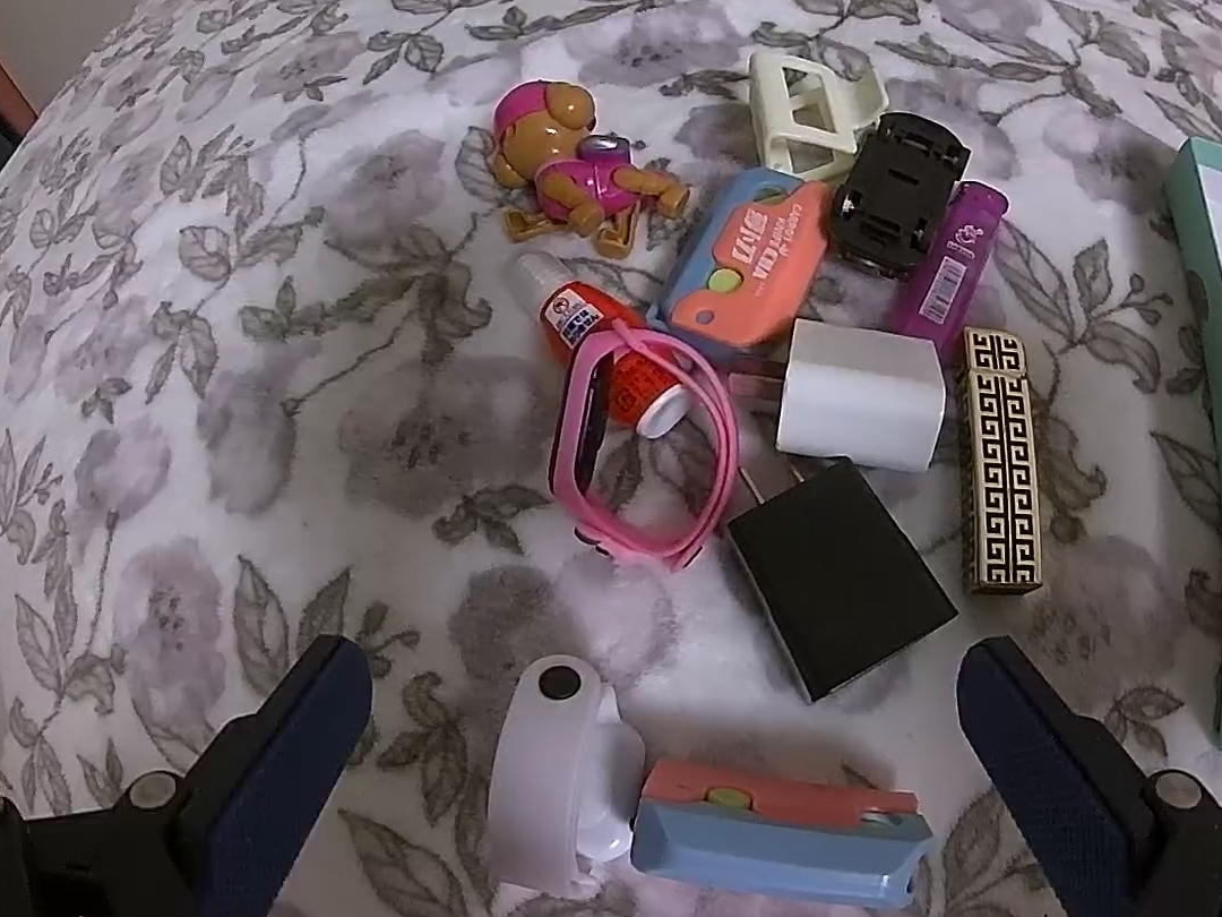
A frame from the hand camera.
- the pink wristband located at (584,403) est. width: 4.9 cm.
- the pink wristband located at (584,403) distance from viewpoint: 18.3 cm.
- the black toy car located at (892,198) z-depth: 20.5 cm.
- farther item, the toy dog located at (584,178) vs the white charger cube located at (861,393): The toy dog.
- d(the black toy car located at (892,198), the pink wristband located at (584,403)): 11.8 cm.
